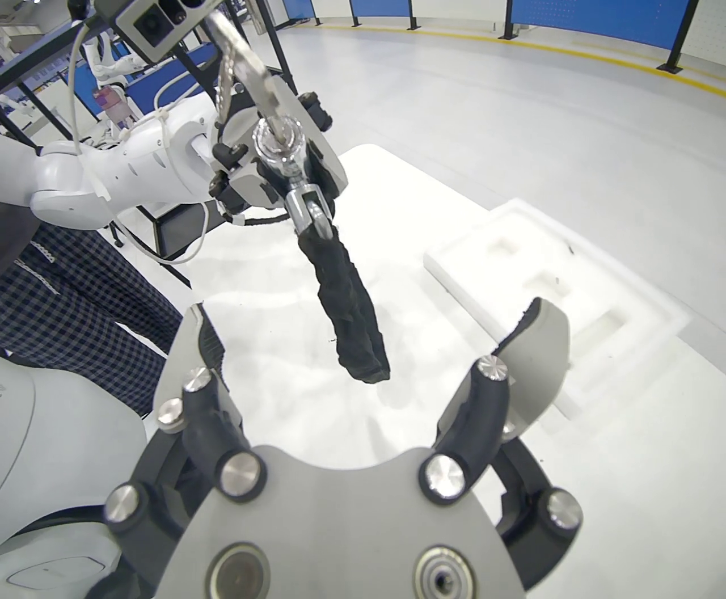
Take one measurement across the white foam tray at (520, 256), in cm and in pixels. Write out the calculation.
Actual size ≈ 29.1 cm
Edge pixels: (488, 219), (630, 369)
Size in the image = √((630 - 488)² + (369 - 219)²) = 207 px
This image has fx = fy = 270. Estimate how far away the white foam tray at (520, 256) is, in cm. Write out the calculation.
Depth = focal length × actual size / size in the image = 270 × 29.1 / 207 = 38.0 cm
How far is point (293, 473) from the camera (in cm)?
6.0
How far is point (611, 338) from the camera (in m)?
0.321
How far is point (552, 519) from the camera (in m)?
0.061
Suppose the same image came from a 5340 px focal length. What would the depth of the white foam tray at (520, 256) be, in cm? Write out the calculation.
Depth = focal length × actual size / size in the image = 5340 × 29.1 / 207 = 750.7 cm
